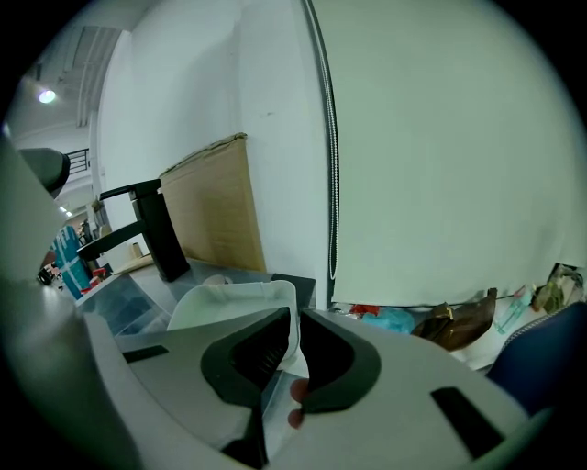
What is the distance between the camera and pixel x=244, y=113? About 14.9 centimeters
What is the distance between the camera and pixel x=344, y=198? About 34.4 centimeters
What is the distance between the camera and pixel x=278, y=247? About 21.9 centimeters
